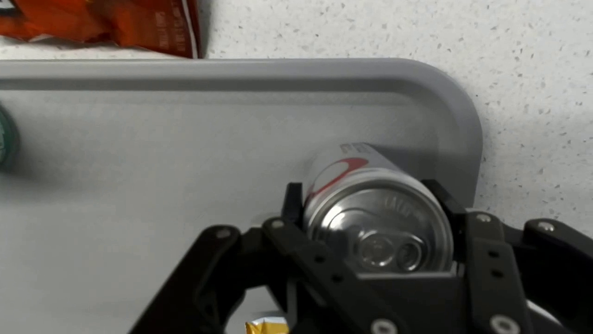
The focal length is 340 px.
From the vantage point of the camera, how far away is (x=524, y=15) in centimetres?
19.6

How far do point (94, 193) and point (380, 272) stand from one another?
0.221 m

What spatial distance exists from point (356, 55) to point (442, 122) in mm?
70

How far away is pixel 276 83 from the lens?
216 mm

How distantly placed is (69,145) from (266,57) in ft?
0.512

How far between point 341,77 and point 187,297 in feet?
0.523

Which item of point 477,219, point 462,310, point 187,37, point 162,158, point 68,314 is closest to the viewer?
point 462,310

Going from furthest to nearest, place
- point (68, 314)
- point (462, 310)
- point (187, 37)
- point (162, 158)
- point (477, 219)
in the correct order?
1. point (68, 314)
2. point (162, 158)
3. point (187, 37)
4. point (477, 219)
5. point (462, 310)

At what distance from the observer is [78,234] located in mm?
267

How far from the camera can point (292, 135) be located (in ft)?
0.747

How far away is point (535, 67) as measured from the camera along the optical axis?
20.4cm

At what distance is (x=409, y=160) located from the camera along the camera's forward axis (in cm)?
22.7

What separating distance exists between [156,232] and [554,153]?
0.283m

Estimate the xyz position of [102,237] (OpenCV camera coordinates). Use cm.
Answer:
(-15.3, 5.5, 26.6)

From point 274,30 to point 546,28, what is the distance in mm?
159

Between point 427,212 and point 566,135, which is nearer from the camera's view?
point 427,212

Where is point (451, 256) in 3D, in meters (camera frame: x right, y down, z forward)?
(0.060, 0.035, 0.134)

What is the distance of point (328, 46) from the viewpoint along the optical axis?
0.210 metres

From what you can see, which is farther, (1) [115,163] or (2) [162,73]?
(1) [115,163]

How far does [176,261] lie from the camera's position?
0.266m

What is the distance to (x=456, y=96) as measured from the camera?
0.687 feet

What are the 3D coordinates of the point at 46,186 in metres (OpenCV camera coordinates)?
(-0.189, 0.014, 0.255)

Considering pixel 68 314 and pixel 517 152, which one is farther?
pixel 68 314
